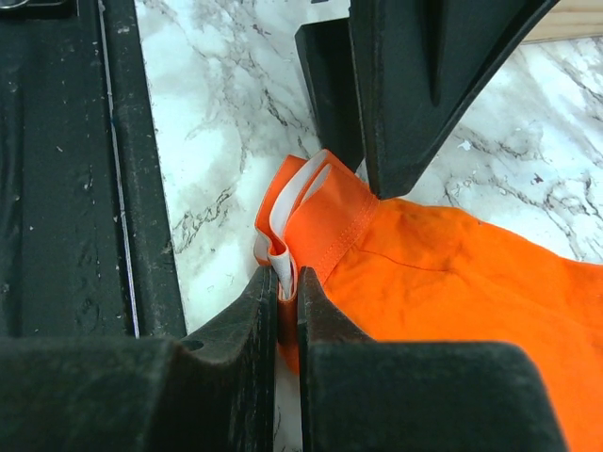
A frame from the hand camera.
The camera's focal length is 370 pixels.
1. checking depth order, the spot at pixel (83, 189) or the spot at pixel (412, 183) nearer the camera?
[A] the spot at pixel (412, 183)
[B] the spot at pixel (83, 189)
A
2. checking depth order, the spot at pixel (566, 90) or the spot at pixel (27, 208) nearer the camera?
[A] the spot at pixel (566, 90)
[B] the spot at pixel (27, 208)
B
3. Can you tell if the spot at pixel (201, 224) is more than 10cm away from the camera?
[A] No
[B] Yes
B
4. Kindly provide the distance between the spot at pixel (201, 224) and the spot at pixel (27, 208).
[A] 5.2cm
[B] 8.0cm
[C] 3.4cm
B
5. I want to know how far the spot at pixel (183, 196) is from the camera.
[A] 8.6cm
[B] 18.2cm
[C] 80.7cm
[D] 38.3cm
B
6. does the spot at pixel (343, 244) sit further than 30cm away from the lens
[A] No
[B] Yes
A
